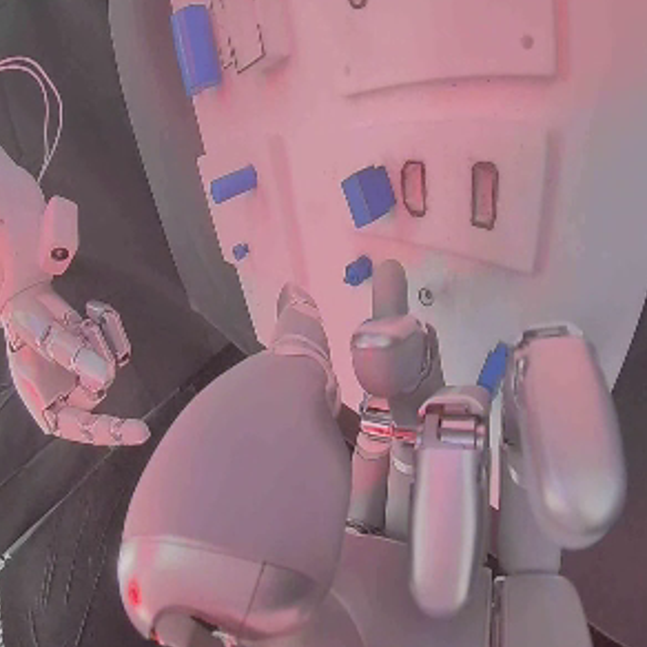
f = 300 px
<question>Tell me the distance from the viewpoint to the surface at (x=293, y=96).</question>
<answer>190 millimeters.</answer>
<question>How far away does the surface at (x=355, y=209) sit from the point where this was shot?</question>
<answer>150 millimeters.</answer>
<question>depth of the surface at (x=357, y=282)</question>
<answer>205 millimeters.</answer>
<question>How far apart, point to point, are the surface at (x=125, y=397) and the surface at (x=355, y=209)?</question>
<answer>1426 millimeters.</answer>
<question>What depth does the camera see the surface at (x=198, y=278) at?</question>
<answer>588 millimeters.</answer>
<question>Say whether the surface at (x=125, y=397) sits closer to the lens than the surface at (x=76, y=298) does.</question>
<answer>No.</answer>
